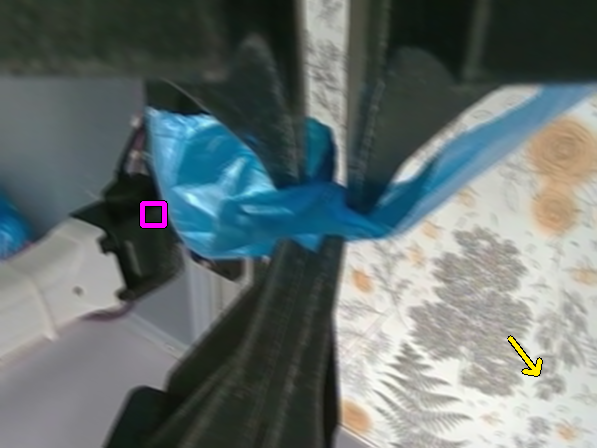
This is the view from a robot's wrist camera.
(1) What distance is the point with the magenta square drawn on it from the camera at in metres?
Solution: 0.516 m
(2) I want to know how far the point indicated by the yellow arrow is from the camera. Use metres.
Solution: 0.478 m
